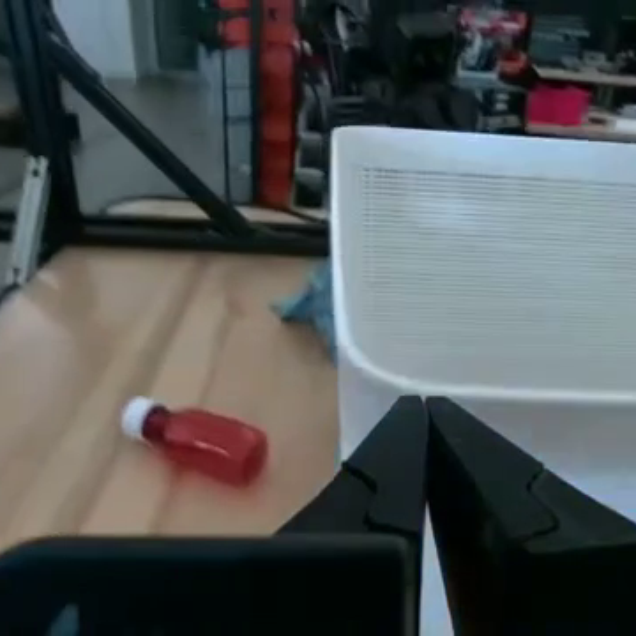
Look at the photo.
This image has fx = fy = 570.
(1) Let's figure out how wide the red bottle is.
Solution: 1.5 inches
(2) Determine the length of the red bottle.
Solution: 4.3 inches
